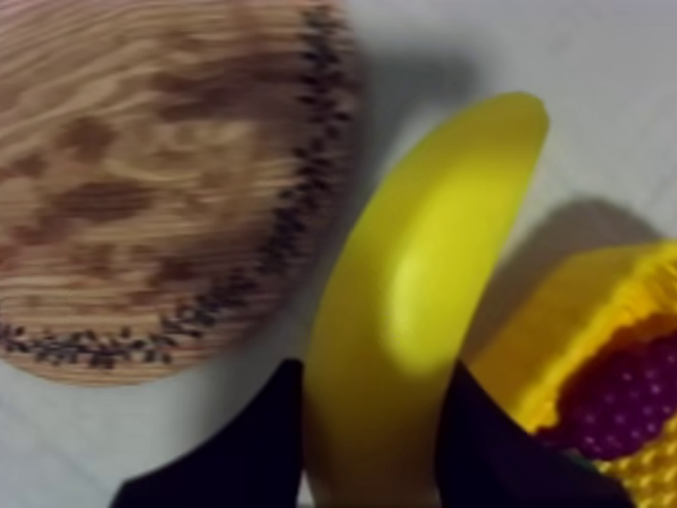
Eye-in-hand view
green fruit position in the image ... Can't see any green fruit
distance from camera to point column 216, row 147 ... 275 millimeters
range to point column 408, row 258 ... 96 millimeters
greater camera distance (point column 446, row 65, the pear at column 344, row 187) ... Not in frame
